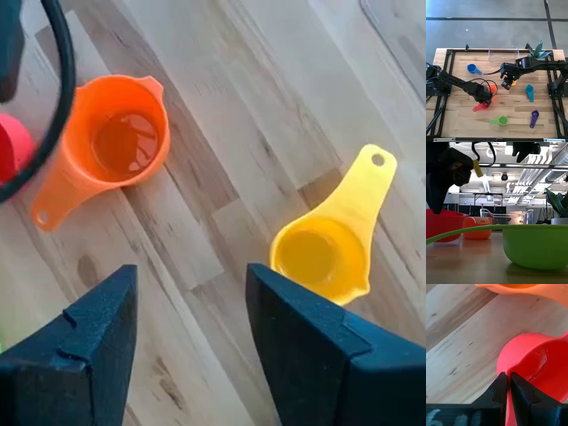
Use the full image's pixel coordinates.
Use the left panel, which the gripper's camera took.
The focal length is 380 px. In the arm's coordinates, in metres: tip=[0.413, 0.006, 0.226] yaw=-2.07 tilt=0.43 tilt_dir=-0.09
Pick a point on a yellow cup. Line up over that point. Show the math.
Yellow cup: at (324, 247)
Spot straight below the gripper: (220, 245)
Gap right in the image ≈ 0.086 m
Gap up in the image ≈ -0.002 m
Image right, in the arm's axes = (cos(yaw), sin(yaw)) = (cos(-2.07), sin(-2.07)) = (-0.479, -0.878)
Image up, in the arm's axes = (-sin(yaw), cos(yaw)) = (0.878, -0.479)
Move = gap right × image right + gap up × image up = 0.086 × (-0.479, -0.878) + (-0.002) × (0.878, -0.479) = (-0.043, -0.075) m
Goal = tip + move = (0.413, 0.006) + (-0.043, -0.075) = (0.370, -0.069) m
Distance to move = √((-0.043)² + (-0.075)²) = 0.086 m
Lined up before the move (within 0.02 m)? 0.086 ≥ 0.02, so no
